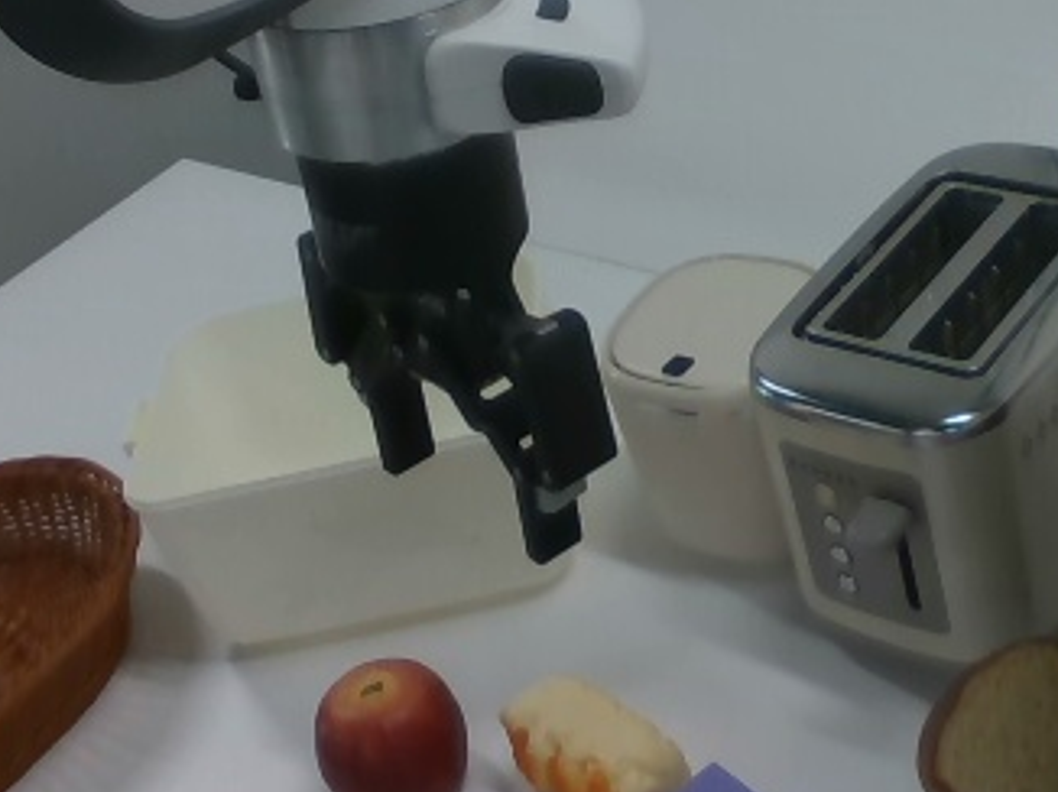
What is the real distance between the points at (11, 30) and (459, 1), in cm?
14.1
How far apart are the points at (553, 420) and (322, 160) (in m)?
0.118
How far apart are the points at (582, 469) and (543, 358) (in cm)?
4.6
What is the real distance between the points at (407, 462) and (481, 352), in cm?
11.8
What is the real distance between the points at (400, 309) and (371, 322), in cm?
1.3
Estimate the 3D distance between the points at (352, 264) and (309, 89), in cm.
7.0
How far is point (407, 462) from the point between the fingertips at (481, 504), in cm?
4.4
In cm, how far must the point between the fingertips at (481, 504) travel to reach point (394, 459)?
4.5
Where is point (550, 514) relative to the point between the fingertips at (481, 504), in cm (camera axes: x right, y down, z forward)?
3.0, -0.3, -5.3
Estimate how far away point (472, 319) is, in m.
0.678
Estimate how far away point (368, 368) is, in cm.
74.0
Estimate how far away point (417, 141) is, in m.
0.635
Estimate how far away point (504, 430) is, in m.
0.691
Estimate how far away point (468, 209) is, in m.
0.661
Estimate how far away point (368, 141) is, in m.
0.633
